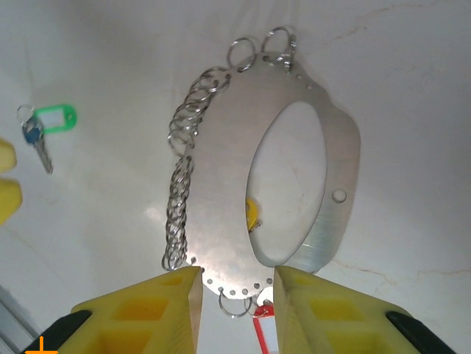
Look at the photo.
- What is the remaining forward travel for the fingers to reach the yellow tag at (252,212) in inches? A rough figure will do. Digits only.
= 4
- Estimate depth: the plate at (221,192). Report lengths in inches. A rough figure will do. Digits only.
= 8
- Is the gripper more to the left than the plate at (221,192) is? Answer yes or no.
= no
